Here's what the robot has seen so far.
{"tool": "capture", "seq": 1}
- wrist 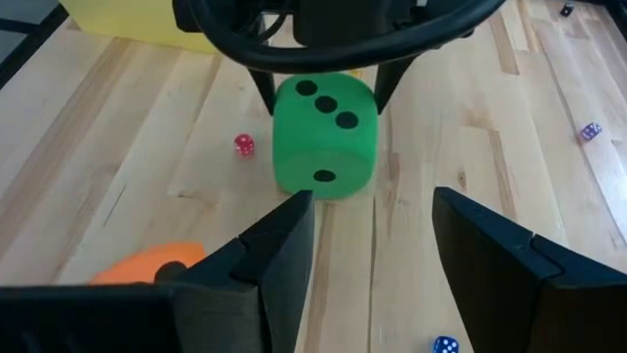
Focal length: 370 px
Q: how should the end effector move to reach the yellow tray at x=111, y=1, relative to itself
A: 24.4 centimetres left, 6.4 centimetres up and 29.4 centimetres forward to reach the yellow tray at x=111, y=1.
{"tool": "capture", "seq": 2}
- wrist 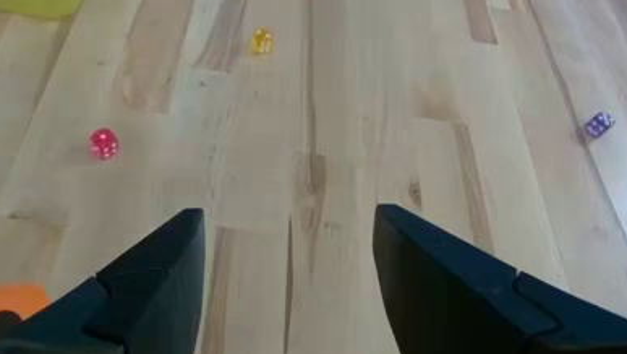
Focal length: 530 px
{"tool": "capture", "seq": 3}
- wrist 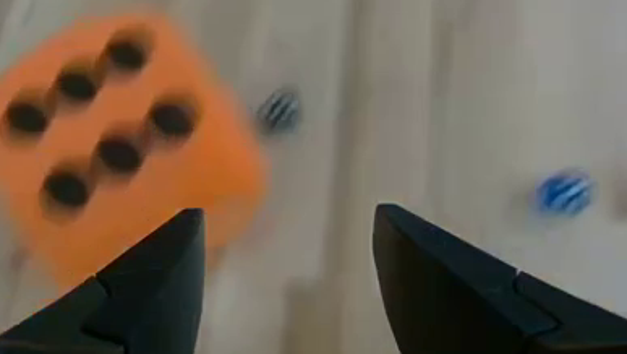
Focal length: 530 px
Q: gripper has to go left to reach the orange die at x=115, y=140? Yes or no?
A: yes
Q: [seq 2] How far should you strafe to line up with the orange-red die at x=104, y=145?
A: Looks like 10.1 centimetres left.
